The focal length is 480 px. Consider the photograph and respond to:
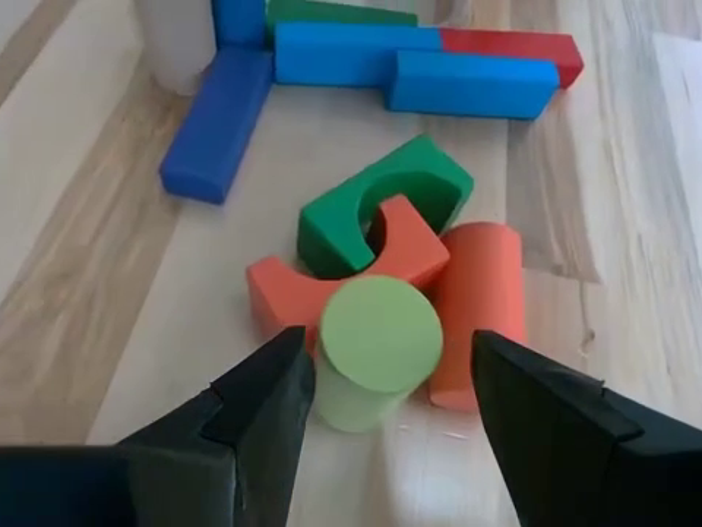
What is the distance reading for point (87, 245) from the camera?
0.572ft

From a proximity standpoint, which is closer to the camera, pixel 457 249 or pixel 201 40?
pixel 457 249

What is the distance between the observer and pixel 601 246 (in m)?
0.204

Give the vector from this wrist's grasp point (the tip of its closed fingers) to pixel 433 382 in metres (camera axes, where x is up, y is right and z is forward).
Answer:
(-0.019, 0.017, 0.045)

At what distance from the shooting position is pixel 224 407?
2.64 inches

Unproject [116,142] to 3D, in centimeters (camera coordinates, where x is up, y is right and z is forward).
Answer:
(5.1, -9.9, 19.8)

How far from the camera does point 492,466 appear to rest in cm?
15.5

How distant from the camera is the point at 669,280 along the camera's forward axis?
7.87 inches

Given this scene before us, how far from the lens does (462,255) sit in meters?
0.163

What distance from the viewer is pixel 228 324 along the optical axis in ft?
0.549

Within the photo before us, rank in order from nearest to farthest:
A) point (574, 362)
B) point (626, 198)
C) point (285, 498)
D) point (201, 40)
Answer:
point (285, 498) < point (574, 362) < point (201, 40) < point (626, 198)

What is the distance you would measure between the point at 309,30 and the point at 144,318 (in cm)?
14.1

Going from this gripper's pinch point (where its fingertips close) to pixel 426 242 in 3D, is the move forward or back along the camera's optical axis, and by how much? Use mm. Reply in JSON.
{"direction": "forward", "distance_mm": 50}

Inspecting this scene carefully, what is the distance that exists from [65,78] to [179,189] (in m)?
0.086

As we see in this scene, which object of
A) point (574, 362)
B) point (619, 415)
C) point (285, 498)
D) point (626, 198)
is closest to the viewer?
point (619, 415)

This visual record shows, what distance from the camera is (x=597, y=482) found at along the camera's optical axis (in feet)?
0.198

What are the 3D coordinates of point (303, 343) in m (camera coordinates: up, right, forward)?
(-0.016, -0.010, 0.096)

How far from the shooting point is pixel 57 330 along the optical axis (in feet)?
0.520

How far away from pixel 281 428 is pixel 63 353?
11.3 centimetres

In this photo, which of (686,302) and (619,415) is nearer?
(619,415)

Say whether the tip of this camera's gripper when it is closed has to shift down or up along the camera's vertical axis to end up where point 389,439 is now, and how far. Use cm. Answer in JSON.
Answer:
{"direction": "down", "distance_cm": 3.8}

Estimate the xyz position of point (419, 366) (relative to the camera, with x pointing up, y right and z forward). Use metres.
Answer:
(-0.024, 0.016, 0.108)

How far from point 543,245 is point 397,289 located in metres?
0.109

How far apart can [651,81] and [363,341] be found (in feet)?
0.830

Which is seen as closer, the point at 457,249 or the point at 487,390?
the point at 487,390

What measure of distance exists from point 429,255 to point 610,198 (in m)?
0.114

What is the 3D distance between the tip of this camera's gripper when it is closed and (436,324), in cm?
1.3
